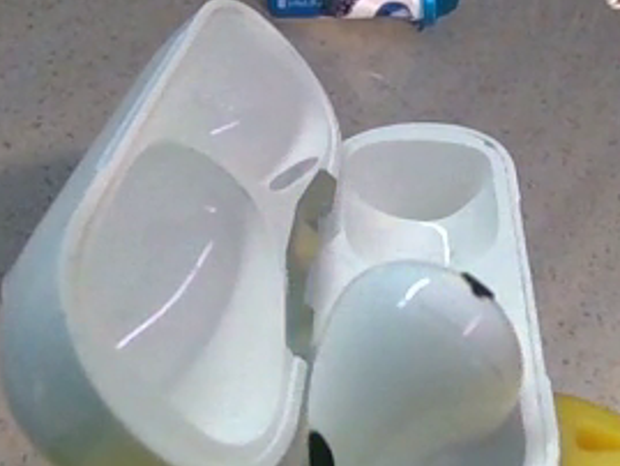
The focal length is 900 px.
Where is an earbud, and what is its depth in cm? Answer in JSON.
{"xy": [418, 361], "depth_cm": 6.0}
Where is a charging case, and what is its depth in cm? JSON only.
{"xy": [153, 374], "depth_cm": 5.4}
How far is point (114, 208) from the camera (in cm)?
6.1
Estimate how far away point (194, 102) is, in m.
0.078
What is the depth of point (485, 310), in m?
0.061
